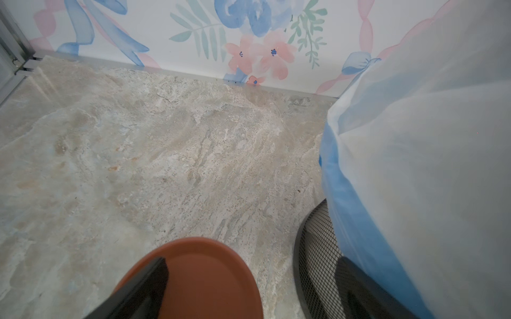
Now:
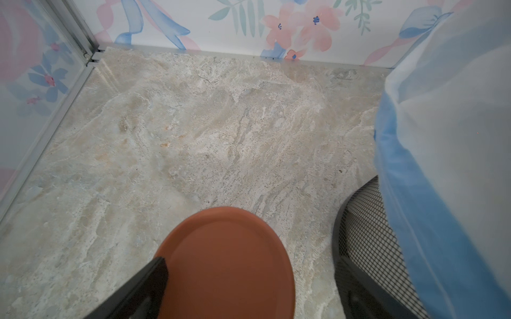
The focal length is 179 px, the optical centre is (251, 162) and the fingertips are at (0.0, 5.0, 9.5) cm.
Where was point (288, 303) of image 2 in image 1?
out of view
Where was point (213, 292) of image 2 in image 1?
out of view
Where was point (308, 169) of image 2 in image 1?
[269, 190]
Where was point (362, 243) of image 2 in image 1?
[320, 261]
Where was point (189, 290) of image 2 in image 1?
out of view
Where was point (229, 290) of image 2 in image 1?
out of view
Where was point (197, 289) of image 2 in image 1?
out of view
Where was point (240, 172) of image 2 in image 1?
[201, 196]
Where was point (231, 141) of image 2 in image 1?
[191, 163]
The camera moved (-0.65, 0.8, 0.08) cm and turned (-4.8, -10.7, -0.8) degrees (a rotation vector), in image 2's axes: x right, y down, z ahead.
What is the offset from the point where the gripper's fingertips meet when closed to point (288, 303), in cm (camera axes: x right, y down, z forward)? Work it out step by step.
Match in image 1: out of view, so can't triangulate
Depth by eye ≈ 7.5 cm
Right of the camera ≈ 1.6 cm
Down from the camera ≈ 5.6 cm
From the fingertips = (right, down, depth) - fingertips = (1.6, 5.6, 7.5) - (0.0, 5.0, 9.5) = (1.6, 0.6, -2.0) cm
Is that point where the fingertips would close? yes
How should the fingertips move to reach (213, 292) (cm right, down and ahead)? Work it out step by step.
Match in image 1: out of view, so can't triangulate
Depth by eye ≈ 8.2 cm
Right of the camera ≈ -1.8 cm
Down from the camera ≈ 5.6 cm
From the fingertips = (right, down, depth) - fingertips = (-1.8, 5.6, 8.2) - (0.0, 5.0, 9.5) = (-1.8, 0.6, -1.3) cm
Is that point where the fingertips would close? yes
